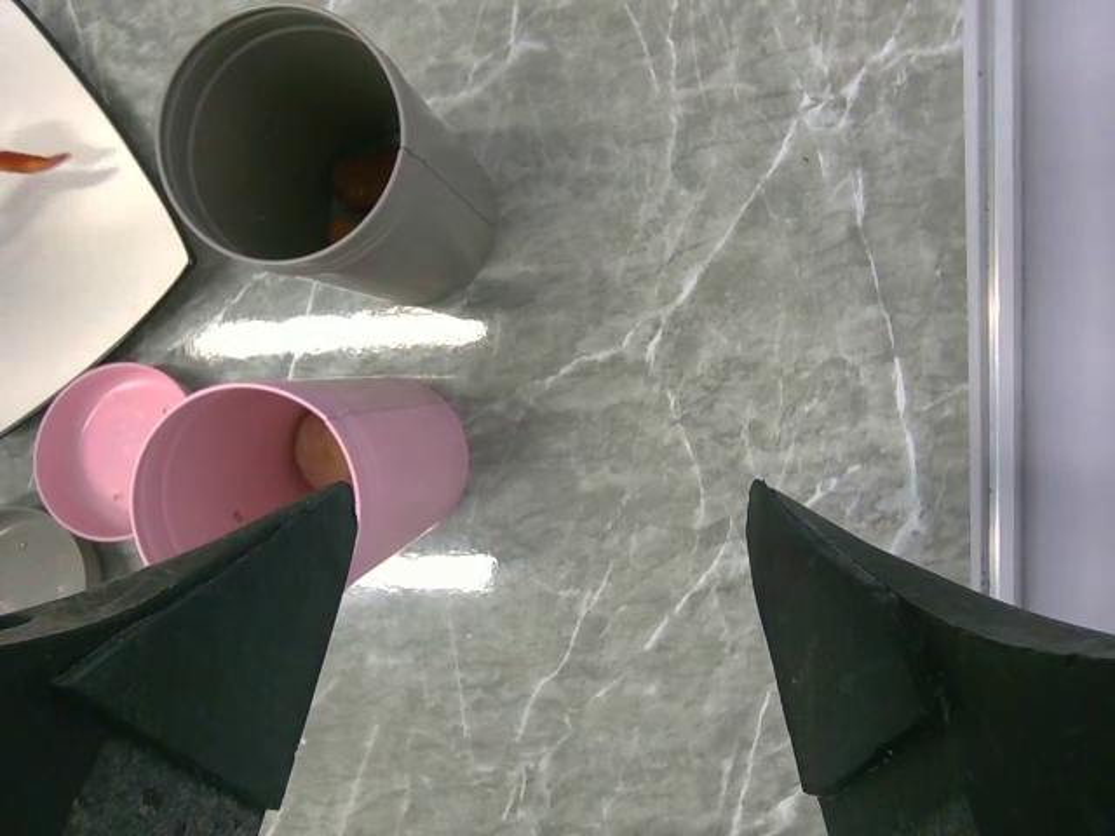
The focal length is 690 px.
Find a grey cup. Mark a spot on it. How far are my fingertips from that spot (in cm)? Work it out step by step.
Where the fingertips would meet: pixel (546, 499), depth: about 14.9 cm
Grey cup: pixel (284, 94), depth: about 32.0 cm
Forward = object depth - fingertip depth = 32.0 - 14.9 = 17.1 cm
Right of the fingertips: about -12.9 cm
Down from the fingertips: about -16.9 cm
Total distance = sqrt(forward^2 + right^2 + down^2) = sqrt(17.1^2 + (-12.9)^2 + (-16.9)^2) = 27.3 cm
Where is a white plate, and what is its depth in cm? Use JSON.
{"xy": [94, 251], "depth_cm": 43.6}
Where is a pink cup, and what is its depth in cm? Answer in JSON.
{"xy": [215, 471], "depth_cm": 33.3}
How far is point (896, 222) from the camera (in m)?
0.389
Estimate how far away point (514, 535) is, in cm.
42.8
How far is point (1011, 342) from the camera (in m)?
0.391
